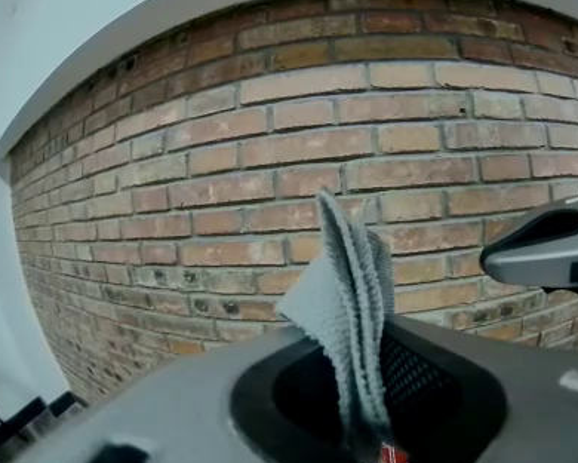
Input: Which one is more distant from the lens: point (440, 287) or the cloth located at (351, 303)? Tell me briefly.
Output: Point (440, 287), I'd say.
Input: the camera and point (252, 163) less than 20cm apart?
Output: No.
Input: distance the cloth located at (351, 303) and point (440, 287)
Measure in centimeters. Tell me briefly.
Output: It's about 37.6cm.
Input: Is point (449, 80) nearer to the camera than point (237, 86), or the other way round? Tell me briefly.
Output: It looks like point (449, 80) is nearer.
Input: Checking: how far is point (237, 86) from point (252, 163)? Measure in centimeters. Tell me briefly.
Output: Somewhere around 15.7cm.
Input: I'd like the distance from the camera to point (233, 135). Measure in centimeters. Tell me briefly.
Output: Close to 40.8cm.
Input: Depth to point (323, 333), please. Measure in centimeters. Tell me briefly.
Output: Its depth is about 7.6cm.
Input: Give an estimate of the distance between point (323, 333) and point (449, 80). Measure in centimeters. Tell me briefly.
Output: About 44.4cm.
